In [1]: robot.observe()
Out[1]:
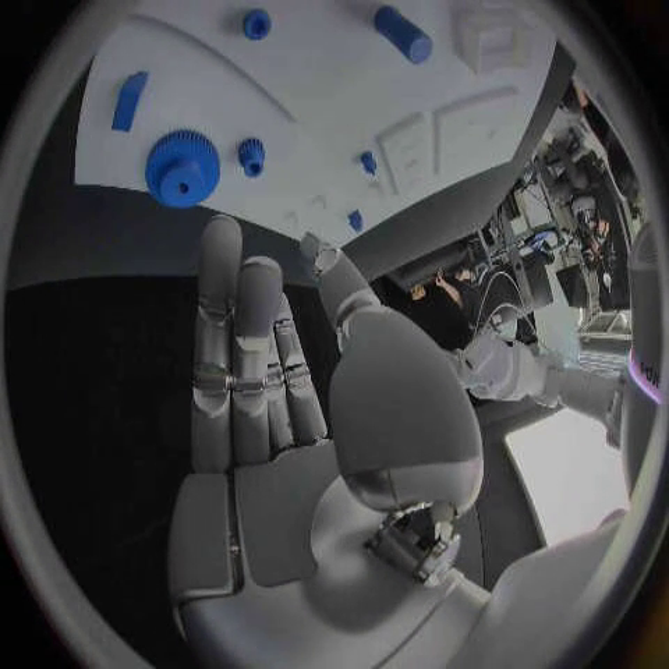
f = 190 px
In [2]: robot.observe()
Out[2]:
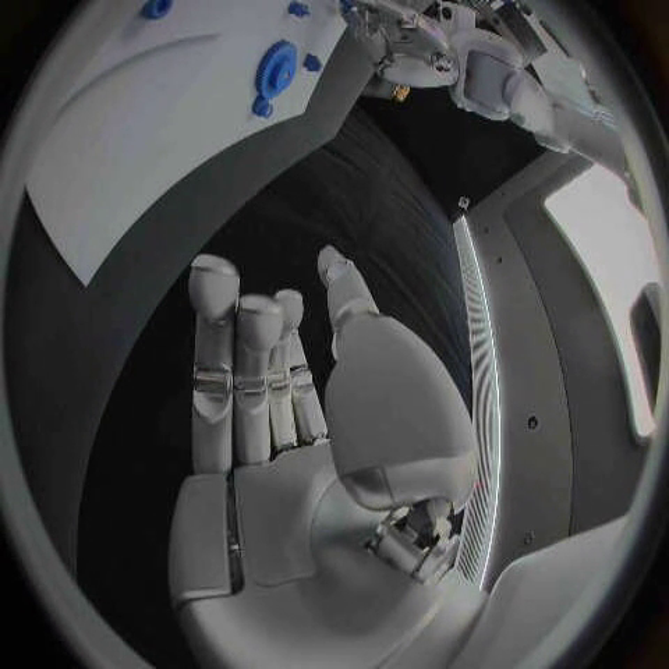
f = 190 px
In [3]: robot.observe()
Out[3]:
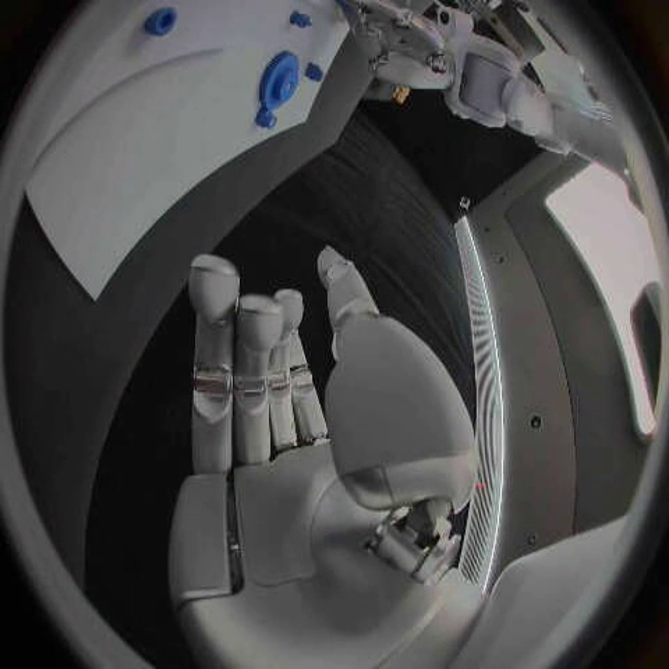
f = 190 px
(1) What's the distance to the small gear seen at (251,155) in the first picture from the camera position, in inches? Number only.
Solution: 4.2
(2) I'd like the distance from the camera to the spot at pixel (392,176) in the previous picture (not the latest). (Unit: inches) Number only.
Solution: 63.9
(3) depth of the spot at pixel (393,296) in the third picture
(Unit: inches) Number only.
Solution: 42.0
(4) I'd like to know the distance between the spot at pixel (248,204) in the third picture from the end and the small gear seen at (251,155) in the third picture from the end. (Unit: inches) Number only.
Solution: 3.1
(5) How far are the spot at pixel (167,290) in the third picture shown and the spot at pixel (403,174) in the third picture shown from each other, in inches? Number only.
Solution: 96.9
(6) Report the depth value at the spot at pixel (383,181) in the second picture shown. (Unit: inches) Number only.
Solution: 57.7
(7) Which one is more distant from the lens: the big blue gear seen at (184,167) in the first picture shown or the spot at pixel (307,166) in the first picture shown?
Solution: spot at pixel (307,166) in the first picture shown
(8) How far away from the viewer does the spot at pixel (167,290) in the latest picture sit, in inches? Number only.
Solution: 8.2
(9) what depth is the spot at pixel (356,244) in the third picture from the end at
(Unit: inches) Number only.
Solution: 15.4
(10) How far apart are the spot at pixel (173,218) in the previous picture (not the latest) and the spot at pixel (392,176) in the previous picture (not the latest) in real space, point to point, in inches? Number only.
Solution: 81.4
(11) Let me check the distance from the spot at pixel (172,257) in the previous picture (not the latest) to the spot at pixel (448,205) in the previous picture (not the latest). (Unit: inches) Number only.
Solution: 129.3
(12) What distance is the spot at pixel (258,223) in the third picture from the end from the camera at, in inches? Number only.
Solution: 8.5
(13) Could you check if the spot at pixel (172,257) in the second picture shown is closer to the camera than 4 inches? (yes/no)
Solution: no
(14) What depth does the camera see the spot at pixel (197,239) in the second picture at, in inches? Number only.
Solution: 9.4
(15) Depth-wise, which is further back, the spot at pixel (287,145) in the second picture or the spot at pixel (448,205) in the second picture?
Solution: spot at pixel (448,205) in the second picture
